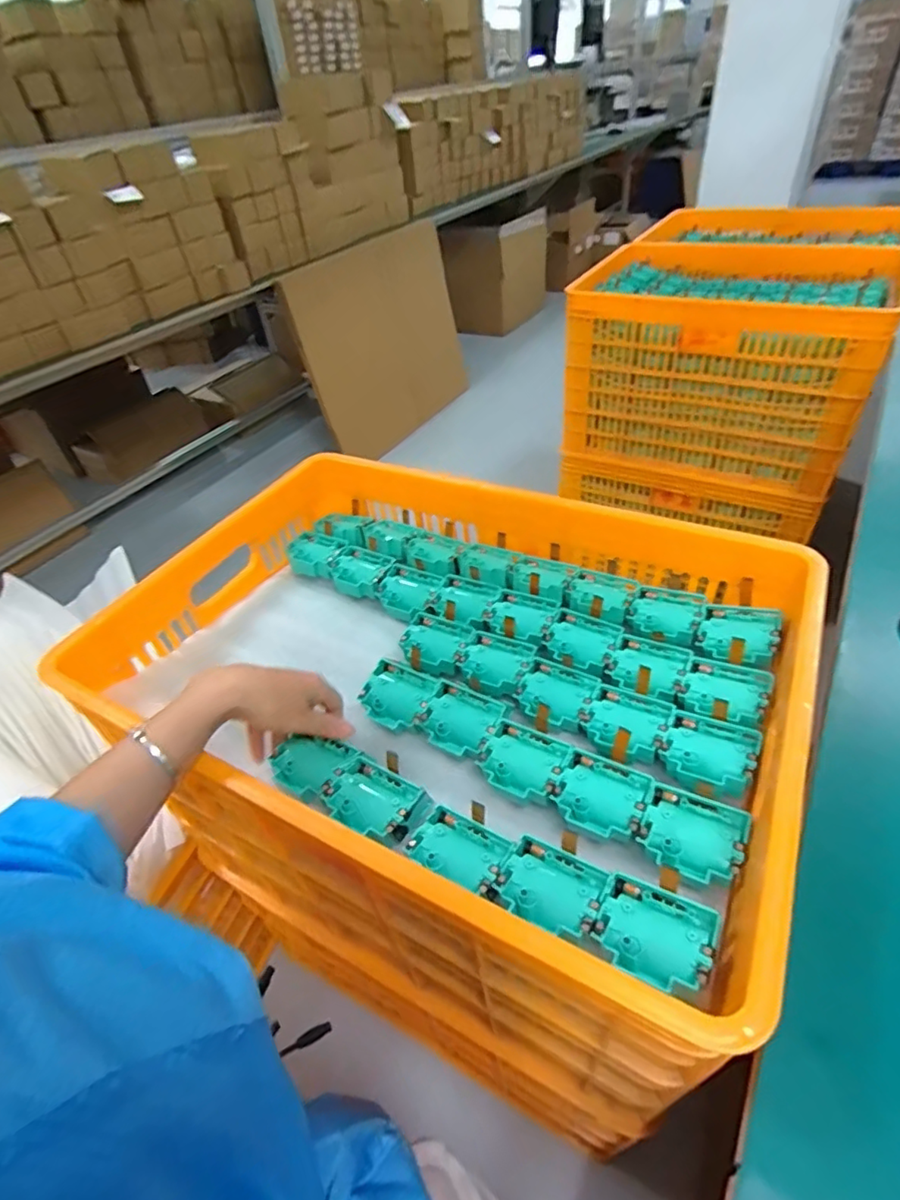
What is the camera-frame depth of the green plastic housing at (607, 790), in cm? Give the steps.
Edge pixels: (555, 780), (642, 817)
Actual size across the view ≈ 8.1 cm
Size in pixels = √((642 - 555)² + (817 - 780)²) = 95 px
Focal length ≈ 570 px
Depth = focal length × actual size / size in pixels = 570 × 8.1 / 95 = 48.6 cm
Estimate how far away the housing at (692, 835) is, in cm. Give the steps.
Edge pixels: (639, 820), (745, 857)
Actual size across the view ≈ 8.8 cm
Size in pixels = √((745 - 639)² + (857 - 820)²) = 112 px
Depth = focal length × actual size / size in pixels = 570 × 8.8 / 112 = 44.8 cm
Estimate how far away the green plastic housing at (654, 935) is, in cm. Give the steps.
Edge pixels: (595, 914), (714, 959)
Actual size across the view ≈ 8.8 cm
Size in pixels = √((714 - 595)² + (959 - 914)²) = 127 px
Depth = focal length × actual size / size in pixels = 570 × 8.8 / 127 = 39.5 cm
